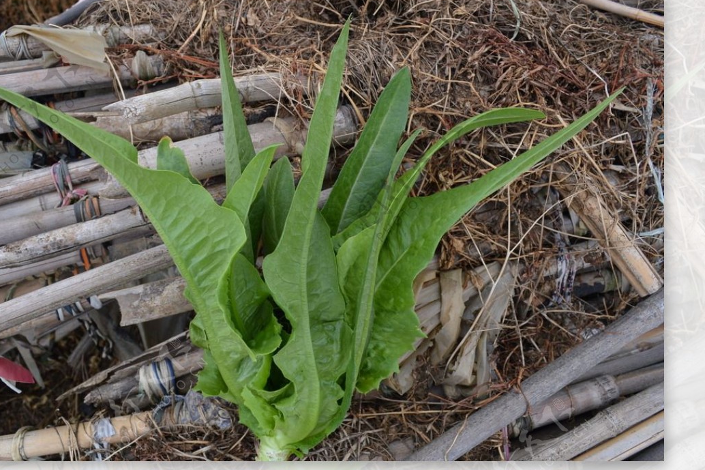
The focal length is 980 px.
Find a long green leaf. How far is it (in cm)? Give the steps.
Location: (307, 284)
Edges: (297, 451), (346, 25)
Apparent span = sqrt((346 - 297)^2 + (451 - 25)^2) = 429 px
Real span ≈ 30.1 cm
Depth = focal length * real span / apparent span = 980 * 30.1 / 429 = 68.8 cm
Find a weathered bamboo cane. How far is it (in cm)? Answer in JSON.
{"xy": [87, 169], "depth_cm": 79.5}
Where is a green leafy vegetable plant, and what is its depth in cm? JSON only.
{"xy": [307, 252], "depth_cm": 67.0}
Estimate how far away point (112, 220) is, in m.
0.784
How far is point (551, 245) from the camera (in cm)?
80.1
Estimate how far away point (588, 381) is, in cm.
81.2
